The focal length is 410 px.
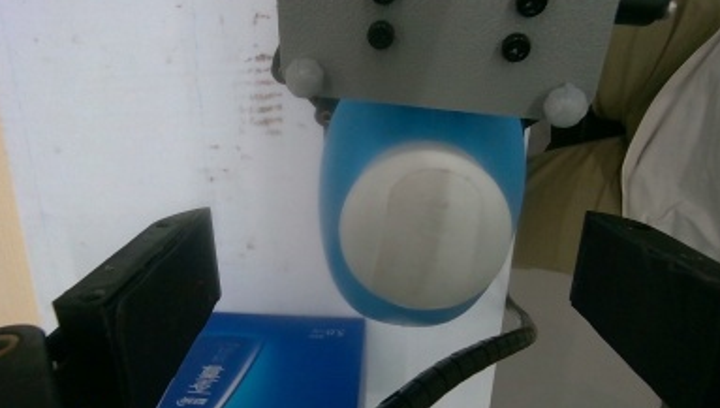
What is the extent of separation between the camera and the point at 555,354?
3.986ft

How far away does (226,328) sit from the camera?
1.316ft

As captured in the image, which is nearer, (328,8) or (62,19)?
(328,8)

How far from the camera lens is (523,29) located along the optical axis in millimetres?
83

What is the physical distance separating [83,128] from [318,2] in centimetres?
39.4

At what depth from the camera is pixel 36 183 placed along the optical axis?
403 millimetres

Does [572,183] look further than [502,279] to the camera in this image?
Yes

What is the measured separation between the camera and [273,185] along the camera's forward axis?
38.9cm

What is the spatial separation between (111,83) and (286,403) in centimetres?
32.2

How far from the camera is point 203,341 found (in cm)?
37.8

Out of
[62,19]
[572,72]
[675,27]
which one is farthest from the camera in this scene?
[675,27]

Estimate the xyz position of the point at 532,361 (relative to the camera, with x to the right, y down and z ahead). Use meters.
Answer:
(0.517, 0.473, 1.227)

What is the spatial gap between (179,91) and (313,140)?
0.428ft

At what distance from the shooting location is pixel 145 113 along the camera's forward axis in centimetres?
37.8

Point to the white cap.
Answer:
(425,224)

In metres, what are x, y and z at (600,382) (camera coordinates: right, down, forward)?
(0.723, 0.537, 1.232)

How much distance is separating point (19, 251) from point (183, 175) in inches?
8.30

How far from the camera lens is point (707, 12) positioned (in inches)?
15.09
